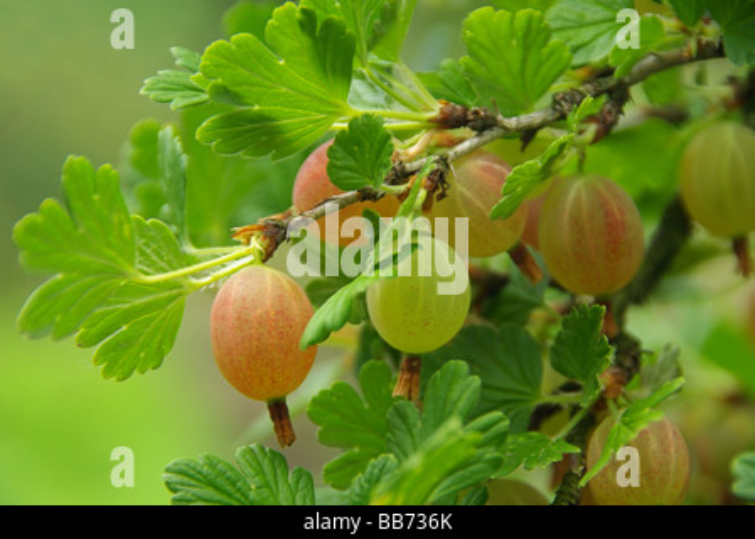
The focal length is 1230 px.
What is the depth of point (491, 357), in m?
0.226
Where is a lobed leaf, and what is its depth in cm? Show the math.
Pixel: (101, 273)
Endpoints: (64, 165), (144, 371)
Span in the image = √((144 − 64)² + (371 − 165)²) = 221 px
True span ≈ 3.4 cm
Distance from the camera = focal length × true span ÷ span in the image = 1230 × 3.4 ÷ 221 = 18.9 cm
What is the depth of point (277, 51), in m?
0.201
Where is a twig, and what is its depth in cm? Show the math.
Pixel: (484, 135)
Endpoints: (235, 236), (713, 44)
Span in the image = √((713 − 235)² + (236 − 44)²) = 515 px
True span ≈ 8.8 cm
Distance from the camera = focal length × true span ÷ span in the image = 1230 × 8.8 ÷ 515 = 21.0 cm
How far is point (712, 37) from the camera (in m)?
0.224
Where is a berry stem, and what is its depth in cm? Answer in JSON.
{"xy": [282, 421], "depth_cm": 20.5}
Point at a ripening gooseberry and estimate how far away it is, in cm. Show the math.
Pixel: (263, 339)
Endpoints: (251, 266), (283, 445)
Span in the image = √((283 − 251)² + (445 − 266)²) = 182 px
True span ≈ 2.9 cm
Distance from the camera = focal length × true span ÷ span in the image = 1230 × 2.9 ÷ 182 = 19.6 cm
